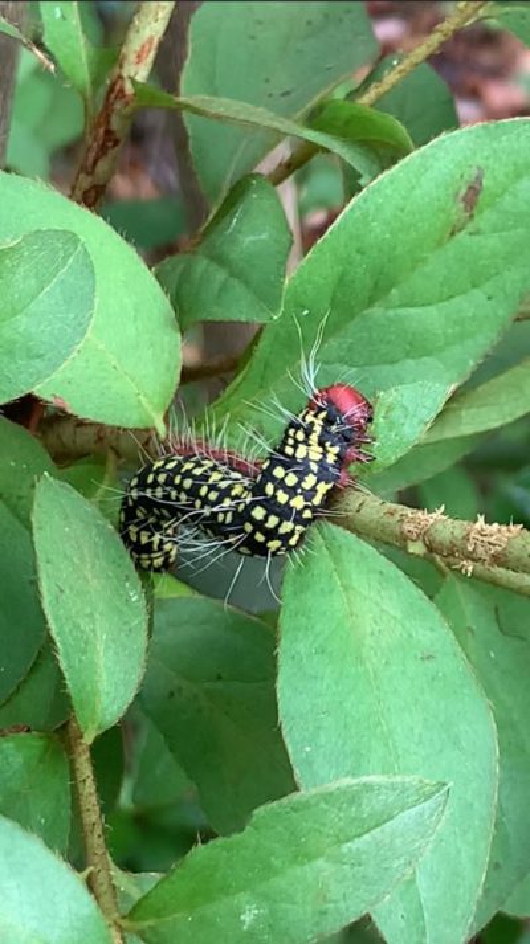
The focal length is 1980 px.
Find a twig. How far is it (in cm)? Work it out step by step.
Position in the image: (93, 830)
Edges: (72, 716), (114, 942)
Size in pixels = sqrt((114 - 72)^2 + (942 - 716)^2) = 230 px
True size: about 3.2 cm
Distance = focal length * true size / size in pixels = 1980 * 3.2 / 230 = 27.5 cm
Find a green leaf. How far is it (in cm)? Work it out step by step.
Position in the image: (296, 865)
Edges: (139, 931), (444, 804)
Size in pixels = sqrt((444 - 139)^2 + (931 - 804)^2) = 330 px
True size: about 4.1 cm
Distance = focal length * true size / size in pixels = 1980 * 4.1 / 330 = 24.6 cm
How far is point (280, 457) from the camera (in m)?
0.316
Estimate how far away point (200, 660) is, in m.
0.327
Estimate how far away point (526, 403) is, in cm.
32.4
